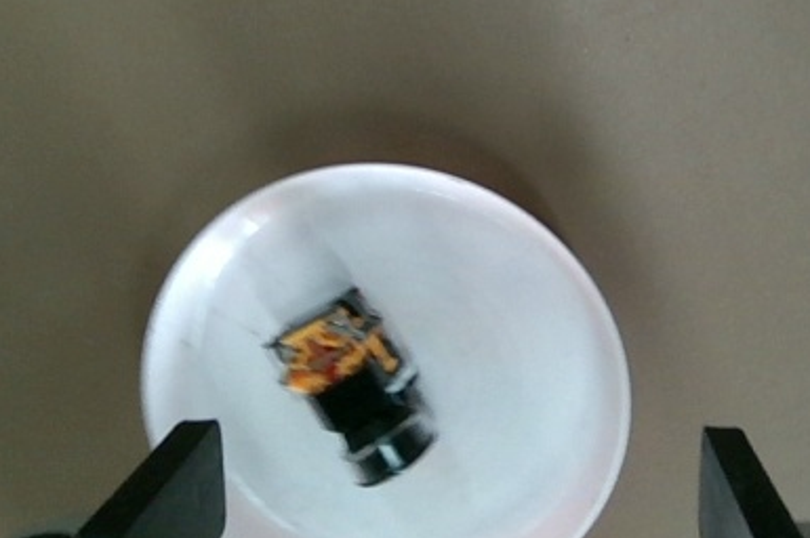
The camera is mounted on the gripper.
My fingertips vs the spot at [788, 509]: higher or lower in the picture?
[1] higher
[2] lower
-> [1]
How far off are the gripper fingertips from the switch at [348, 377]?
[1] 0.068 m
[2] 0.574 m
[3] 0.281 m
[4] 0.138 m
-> [4]
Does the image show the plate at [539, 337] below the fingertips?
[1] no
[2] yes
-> [1]
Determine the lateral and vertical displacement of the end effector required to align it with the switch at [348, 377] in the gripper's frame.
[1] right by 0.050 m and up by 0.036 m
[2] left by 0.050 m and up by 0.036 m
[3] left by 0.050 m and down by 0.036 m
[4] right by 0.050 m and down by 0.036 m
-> [3]
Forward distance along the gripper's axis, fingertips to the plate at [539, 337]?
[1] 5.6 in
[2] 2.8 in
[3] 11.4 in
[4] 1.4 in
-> [1]
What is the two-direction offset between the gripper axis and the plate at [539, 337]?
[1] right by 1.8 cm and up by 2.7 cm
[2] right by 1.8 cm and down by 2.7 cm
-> [2]
